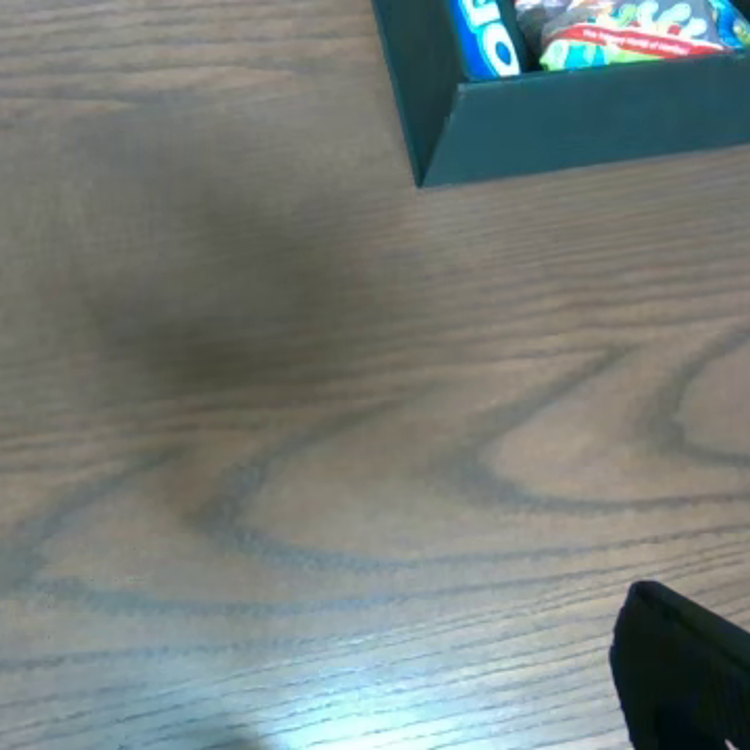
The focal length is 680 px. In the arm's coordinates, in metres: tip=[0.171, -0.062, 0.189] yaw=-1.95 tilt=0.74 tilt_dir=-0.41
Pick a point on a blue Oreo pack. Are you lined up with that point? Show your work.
Blue Oreo pack: at (492, 44)
Going straight down, the gripper lands at: (277, 586)
Gap right in the image: about 0.091 m
Gap up in the image: about 0.238 m
Image right, in the arm's axes = (cos(yaw), sin(yaw)) = (cos(-1.95), sin(-1.95)) = (-0.370, -0.929)
Image up, in the arm's axes = (-sin(yaw), cos(yaw)) = (0.929, -0.370)
Move = gap right * image right + gap up * image up = 0.091 * (-0.370, -0.929) + 0.238 * (0.929, -0.370) = (0.187, -0.173) m
Target = tip + move = (0.171, -0.062) + (0.187, -0.173) = (0.358, -0.235) m
Distance to move = sqrt(0.187^2 + (-0.173)^2) = 0.255 m
Lined up (within 0.02 m)? 0.255 >= 0.02, so no
